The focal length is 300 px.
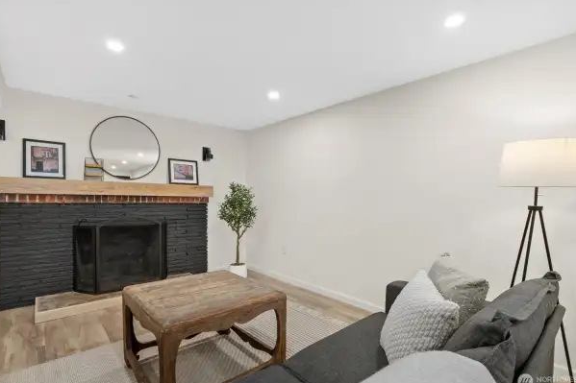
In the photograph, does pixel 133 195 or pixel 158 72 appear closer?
pixel 158 72

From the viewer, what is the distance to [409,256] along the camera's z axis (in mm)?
2844

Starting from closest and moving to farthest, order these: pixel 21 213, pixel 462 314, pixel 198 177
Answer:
pixel 462 314 → pixel 21 213 → pixel 198 177

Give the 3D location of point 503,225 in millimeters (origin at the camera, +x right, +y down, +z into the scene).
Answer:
(1625, 255, 2276)

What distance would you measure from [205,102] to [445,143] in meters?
2.57

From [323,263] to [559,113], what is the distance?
8.35ft

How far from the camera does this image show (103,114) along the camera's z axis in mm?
3622

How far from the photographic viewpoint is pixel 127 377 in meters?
1.95

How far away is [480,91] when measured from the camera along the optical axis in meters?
2.41

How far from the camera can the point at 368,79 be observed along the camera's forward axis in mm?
2790

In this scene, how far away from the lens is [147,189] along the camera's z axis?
3.74 meters

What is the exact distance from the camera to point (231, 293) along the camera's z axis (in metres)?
2.03

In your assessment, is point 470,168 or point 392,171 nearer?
point 470,168

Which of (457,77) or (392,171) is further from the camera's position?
(392,171)

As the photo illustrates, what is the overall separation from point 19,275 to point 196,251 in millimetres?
1933

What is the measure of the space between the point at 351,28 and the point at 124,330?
254 cm

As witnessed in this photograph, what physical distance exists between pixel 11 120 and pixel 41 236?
124cm

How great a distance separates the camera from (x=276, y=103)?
11.5ft

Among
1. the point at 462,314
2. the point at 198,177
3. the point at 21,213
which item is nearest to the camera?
the point at 462,314

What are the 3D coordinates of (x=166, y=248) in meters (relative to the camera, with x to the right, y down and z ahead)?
(-1.63, 0.77, 4.02)

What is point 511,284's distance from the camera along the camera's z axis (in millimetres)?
2105

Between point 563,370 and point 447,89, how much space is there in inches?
87.2

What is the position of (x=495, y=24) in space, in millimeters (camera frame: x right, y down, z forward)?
(1299, -1046, 1902)
